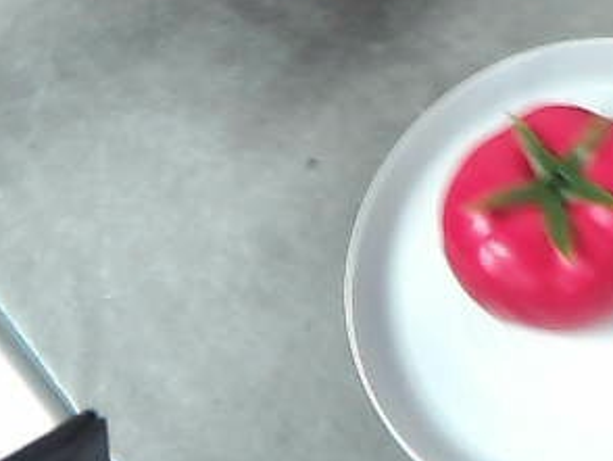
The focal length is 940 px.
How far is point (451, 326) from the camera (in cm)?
36.8
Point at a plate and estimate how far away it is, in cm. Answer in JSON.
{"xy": [603, 428], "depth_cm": 33.2}
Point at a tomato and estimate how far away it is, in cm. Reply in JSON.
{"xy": [561, 203], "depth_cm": 30.1}
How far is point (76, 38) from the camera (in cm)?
51.8
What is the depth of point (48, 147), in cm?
49.4
